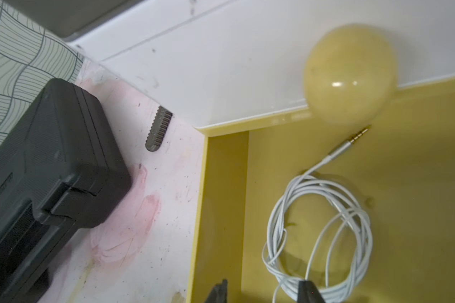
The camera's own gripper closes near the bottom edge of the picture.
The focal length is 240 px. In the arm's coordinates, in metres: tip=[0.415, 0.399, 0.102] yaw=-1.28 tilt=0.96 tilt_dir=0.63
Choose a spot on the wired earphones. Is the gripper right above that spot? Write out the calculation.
Wired earphones: pixel (341, 292)
Spot straight below the gripper: (312, 286)
Offset right in the image ≈ 0.020 m
Offset up in the image ≈ -0.002 m
Image right, in the arm's axes = (cos(yaw), sin(yaw)) = (cos(-1.28), sin(-1.28)) = (0.287, -0.958)
Image up, in the arm's axes = (-sin(yaw), cos(yaw)) = (0.958, 0.287)
Move = offset right * image right + offset up * image up = 0.020 * (0.287, -0.958) + (-0.002) * (0.958, 0.287) = (0.004, -0.020) m
New position = tip + move = (0.415, 0.399) + (0.004, -0.020) = (0.419, 0.379) m
Distance to move = sqrt(0.004^2 + (-0.020)^2) = 0.02040 m
Lined up (within 0.02 m)? 0.02040 >= 0.02, so no
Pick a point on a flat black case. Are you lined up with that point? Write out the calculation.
Flat black case: pixel (31, 204)
Spot straight below the gripper: (312, 286)
Offset right in the image ≈ -0.274 m
Offset up in the image ≈ 0.066 m
Image right, in the arm's axes = (cos(yaw), sin(yaw)) = (cos(-1.28), sin(-1.28)) = (0.287, -0.958)
Image up, in the arm's axes = (-sin(yaw), cos(yaw)) = (0.958, 0.287)
Move = offset right * image right + offset up * image up = -0.274 * (0.287, -0.958) + 0.066 * (0.958, 0.287) = (-0.015, 0.281) m
New position = tip + move = (0.415, 0.399) + (-0.015, 0.281) = (0.400, 0.680) m
Distance to move = sqrt((-0.015)^2 + 0.281^2) = 0.281 m
Lined up (within 0.02 m)? 0.281 >= 0.02, so no
